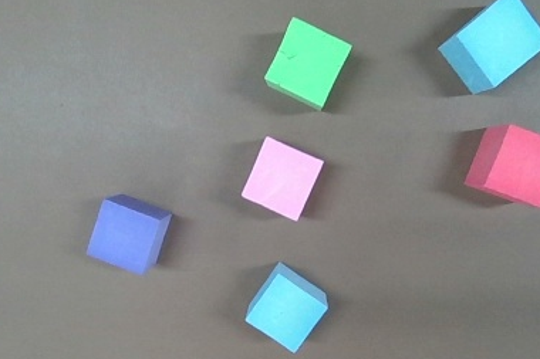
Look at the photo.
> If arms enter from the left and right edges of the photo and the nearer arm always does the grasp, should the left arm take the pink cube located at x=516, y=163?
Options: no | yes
no
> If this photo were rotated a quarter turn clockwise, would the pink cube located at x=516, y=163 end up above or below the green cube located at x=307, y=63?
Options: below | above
below
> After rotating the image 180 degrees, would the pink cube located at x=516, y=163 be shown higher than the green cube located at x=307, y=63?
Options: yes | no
yes
